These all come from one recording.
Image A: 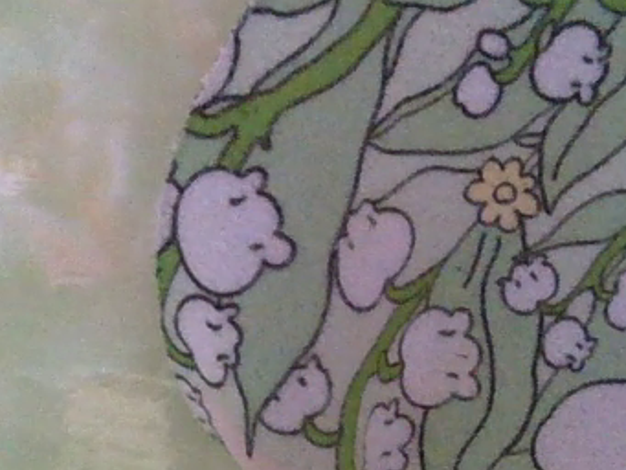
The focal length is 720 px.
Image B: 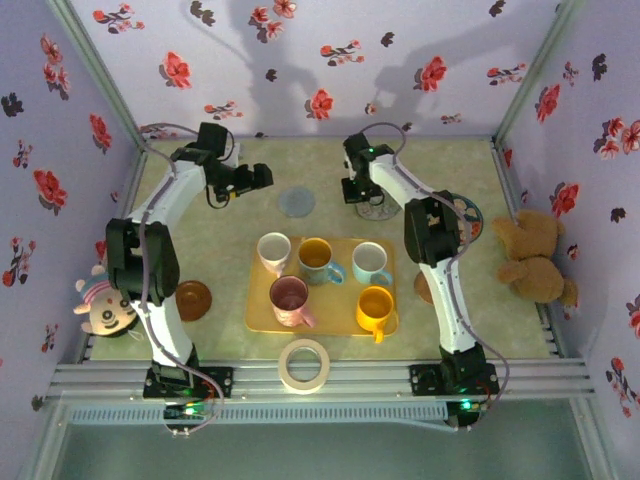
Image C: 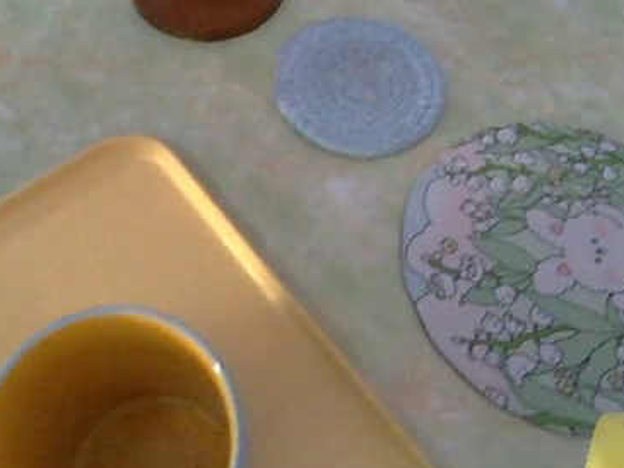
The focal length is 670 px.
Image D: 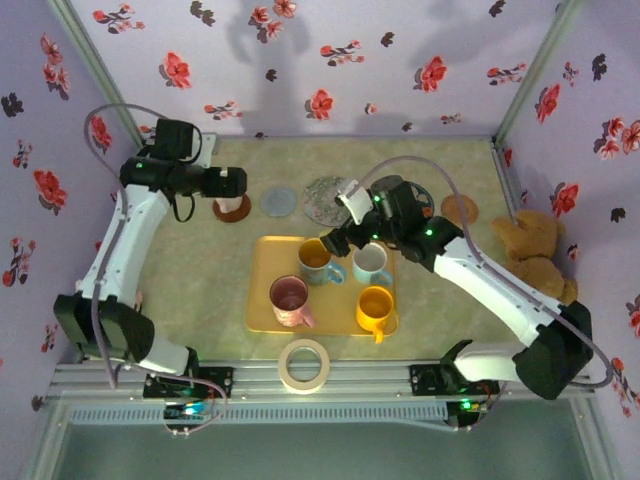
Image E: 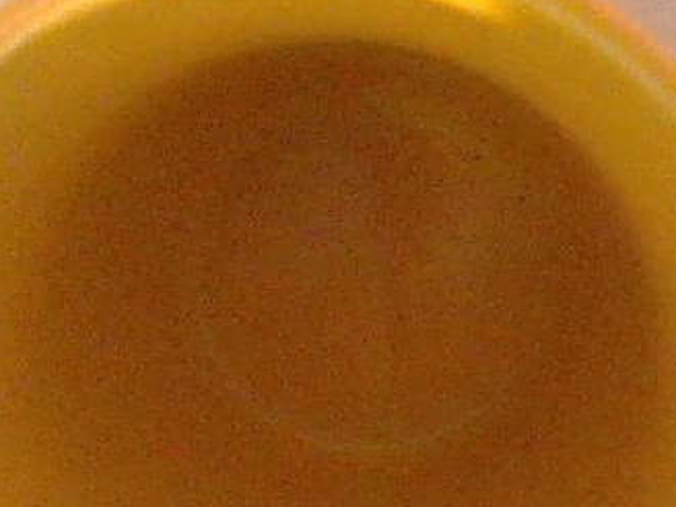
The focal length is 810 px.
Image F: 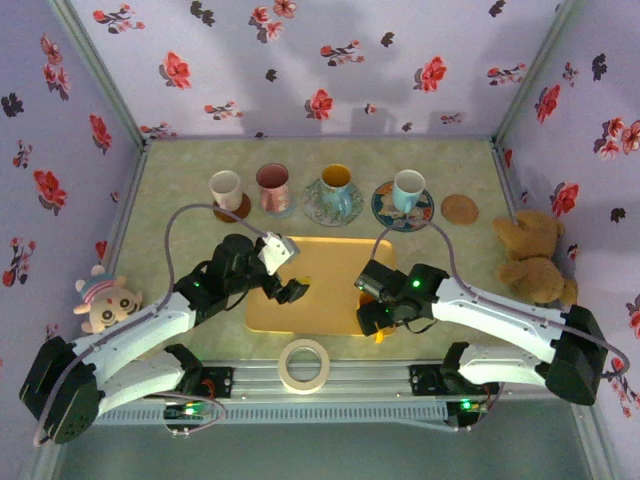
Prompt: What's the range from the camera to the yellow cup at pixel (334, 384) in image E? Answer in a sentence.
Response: Looking through the camera, the yellow cup at pixel (334, 384) in image E is about 15.6 cm away.

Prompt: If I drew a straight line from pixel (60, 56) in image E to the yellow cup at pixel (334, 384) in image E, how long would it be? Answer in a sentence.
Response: The vector from pixel (60, 56) in image E to the yellow cup at pixel (334, 384) in image E has a length of 10.1 cm.

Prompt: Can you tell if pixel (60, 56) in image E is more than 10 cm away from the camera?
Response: nope

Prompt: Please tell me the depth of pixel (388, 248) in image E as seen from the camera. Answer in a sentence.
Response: Judging by eye, pixel (388, 248) in image E is 15.2 cm from the camera.

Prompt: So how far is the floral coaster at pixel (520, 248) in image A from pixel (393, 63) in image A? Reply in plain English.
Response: Straight-line distance, the floral coaster at pixel (520, 248) in image A to pixel (393, 63) in image A: 2.5 cm.

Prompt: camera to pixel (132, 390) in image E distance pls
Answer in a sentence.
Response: Seen from the camera, pixel (132, 390) in image E lies at a depth of 12.1 cm.

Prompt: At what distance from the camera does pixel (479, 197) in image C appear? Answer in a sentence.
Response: The photo places pixel (479, 197) in image C at a depth of 38.6 cm.

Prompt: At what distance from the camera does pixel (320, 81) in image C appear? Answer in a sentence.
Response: The photo places pixel (320, 81) in image C at a depth of 41.1 cm.

